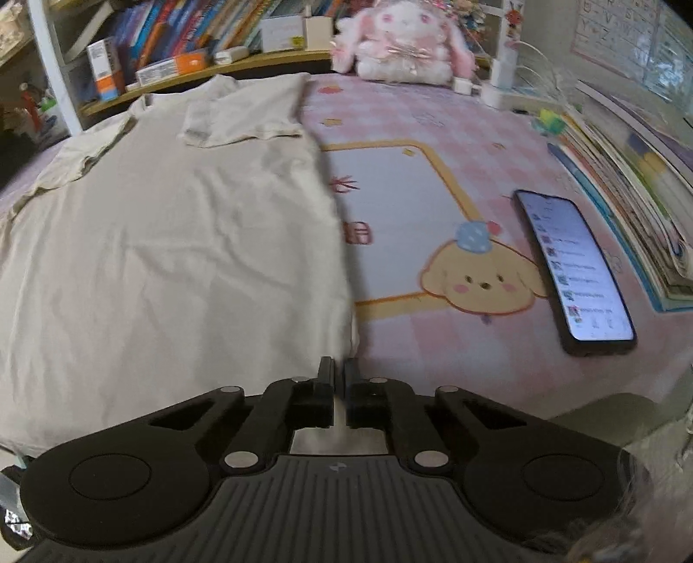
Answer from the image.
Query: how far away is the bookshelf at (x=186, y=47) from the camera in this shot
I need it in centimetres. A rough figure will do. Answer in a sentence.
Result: The camera sees the bookshelf at (x=186, y=47) at a depth of 47 cm.
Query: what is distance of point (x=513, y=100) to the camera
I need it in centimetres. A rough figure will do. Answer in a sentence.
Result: The distance between the lens and point (x=513, y=100) is 39 cm.
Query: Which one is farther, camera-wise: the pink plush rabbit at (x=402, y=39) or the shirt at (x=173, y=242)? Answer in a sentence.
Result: Of the two, the pink plush rabbit at (x=402, y=39) and the shirt at (x=173, y=242), the farther is the pink plush rabbit.
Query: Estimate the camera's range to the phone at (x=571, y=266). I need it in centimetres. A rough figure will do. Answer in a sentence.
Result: The phone at (x=571, y=266) lies at roughly 19 cm from the camera.
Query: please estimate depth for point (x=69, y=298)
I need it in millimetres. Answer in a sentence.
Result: The estimated depth of point (x=69, y=298) from the camera is 202 mm.
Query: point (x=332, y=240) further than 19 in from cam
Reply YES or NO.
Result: NO
